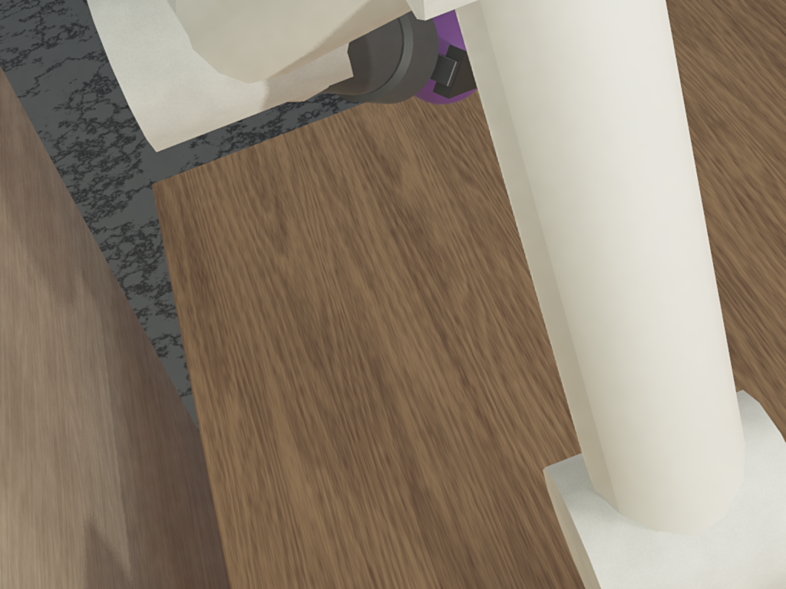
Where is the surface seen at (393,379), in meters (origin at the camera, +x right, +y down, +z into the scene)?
(0.000, 0.068, 1.083)

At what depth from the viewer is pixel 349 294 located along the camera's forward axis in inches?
46.35

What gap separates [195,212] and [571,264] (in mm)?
838

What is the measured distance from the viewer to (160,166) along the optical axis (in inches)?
105.64

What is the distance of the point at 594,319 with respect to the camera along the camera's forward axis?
56.4 centimetres

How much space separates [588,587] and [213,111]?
0.317m

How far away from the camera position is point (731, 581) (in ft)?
2.134

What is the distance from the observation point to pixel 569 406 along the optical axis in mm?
633

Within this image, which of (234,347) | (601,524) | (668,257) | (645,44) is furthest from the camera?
(234,347)

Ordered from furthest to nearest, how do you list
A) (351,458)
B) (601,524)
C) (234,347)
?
1. (234,347)
2. (351,458)
3. (601,524)

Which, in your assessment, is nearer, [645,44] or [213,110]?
[645,44]

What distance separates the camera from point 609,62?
48.8cm

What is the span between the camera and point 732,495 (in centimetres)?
64.2

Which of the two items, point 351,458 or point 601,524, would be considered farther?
point 351,458

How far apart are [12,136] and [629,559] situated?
2.612ft

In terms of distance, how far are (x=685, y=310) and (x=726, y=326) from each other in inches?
18.87

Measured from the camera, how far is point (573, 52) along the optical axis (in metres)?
0.483

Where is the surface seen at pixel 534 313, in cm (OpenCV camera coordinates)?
(11.6, 1.5, 109.5)

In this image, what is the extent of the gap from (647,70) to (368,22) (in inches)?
5.13

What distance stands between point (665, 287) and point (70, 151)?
7.950ft

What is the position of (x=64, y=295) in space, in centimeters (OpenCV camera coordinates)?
(-29.1, 0.1, 118.9)

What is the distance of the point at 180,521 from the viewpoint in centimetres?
131.7

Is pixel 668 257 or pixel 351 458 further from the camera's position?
pixel 351 458
